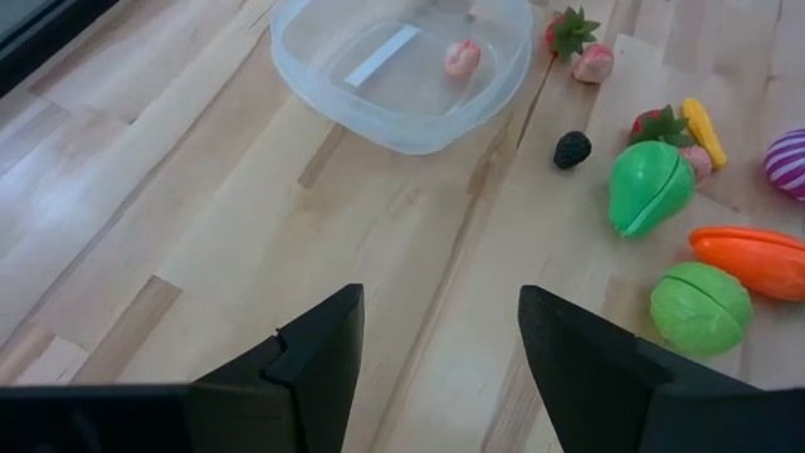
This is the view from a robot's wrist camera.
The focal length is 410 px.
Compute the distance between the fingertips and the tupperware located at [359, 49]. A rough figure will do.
28 centimeters
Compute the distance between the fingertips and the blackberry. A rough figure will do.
22 centimeters
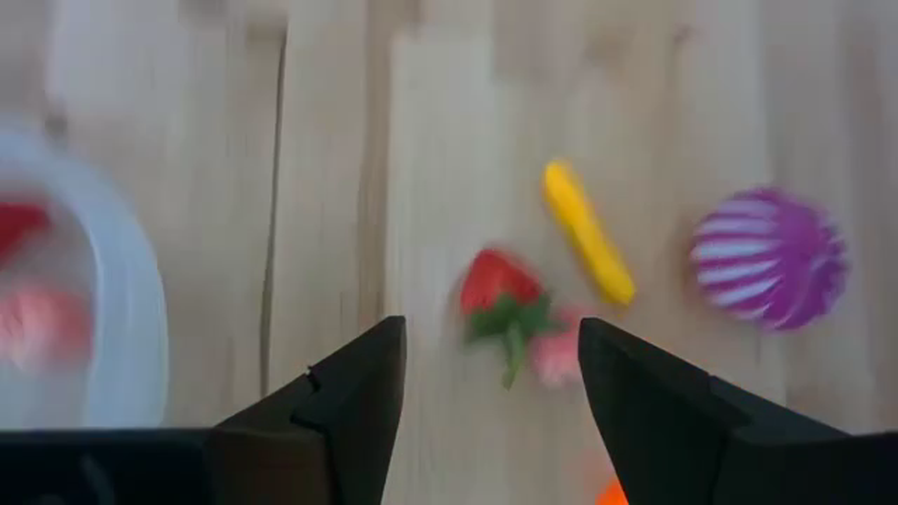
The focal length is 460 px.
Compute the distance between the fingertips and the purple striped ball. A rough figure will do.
12 centimeters
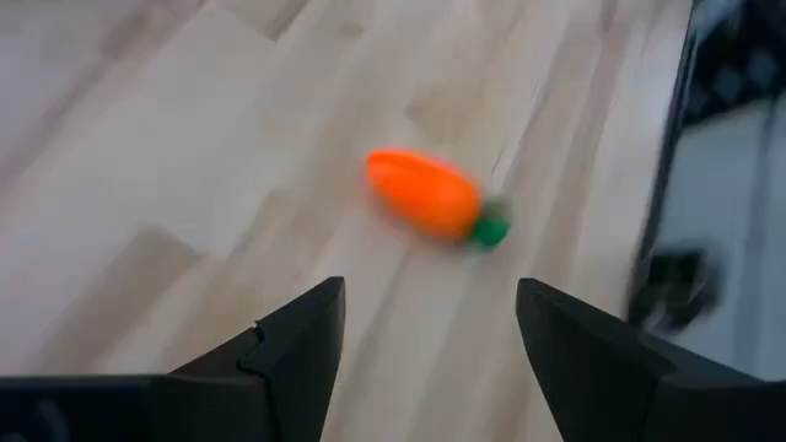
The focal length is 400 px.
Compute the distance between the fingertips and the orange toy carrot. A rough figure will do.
12 centimeters
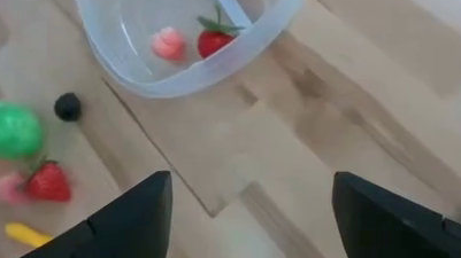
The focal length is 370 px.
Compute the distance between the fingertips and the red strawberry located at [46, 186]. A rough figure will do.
25 centimeters
